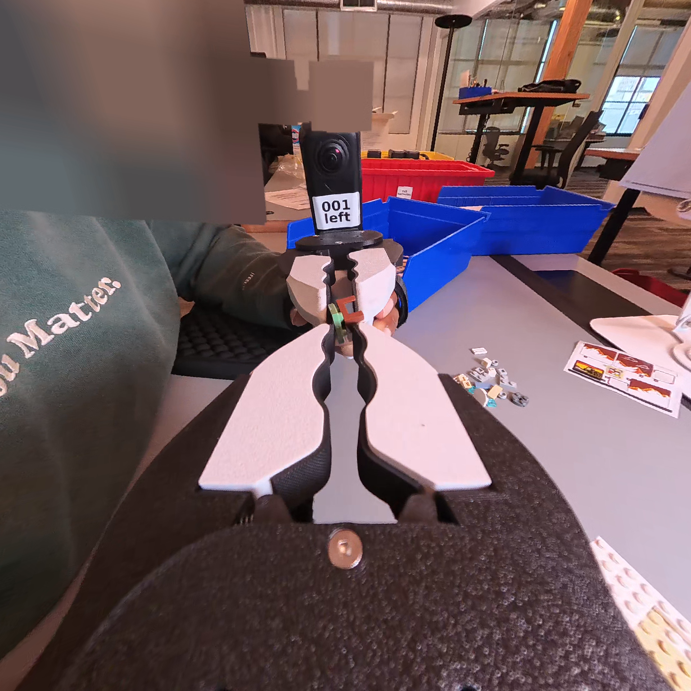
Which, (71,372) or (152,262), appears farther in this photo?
(152,262)

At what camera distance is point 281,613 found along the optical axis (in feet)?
0.139

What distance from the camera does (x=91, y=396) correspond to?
0.196 metres

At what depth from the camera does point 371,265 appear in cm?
17.7

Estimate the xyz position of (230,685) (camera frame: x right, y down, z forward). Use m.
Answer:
(-0.015, 0.043, 0.037)

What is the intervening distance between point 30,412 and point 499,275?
24.59 inches

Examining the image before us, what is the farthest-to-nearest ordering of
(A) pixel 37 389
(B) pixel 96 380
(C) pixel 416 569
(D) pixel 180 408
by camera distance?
(D) pixel 180 408 > (B) pixel 96 380 > (A) pixel 37 389 > (C) pixel 416 569

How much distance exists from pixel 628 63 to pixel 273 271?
7.191m

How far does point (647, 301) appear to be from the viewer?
1.543ft

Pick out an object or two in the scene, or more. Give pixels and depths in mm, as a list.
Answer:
- sticker sheet (628, 374): 328 mm

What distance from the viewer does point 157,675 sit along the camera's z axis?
0.037m

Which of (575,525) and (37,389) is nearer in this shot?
(575,525)

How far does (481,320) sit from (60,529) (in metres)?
0.464

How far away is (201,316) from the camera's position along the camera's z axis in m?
0.382

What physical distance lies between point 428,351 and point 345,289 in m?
0.177

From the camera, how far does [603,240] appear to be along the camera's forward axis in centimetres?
199.6

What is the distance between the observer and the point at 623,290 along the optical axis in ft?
1.643

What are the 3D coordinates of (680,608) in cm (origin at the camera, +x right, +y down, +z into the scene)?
(19.7, 15.4, 17.0)
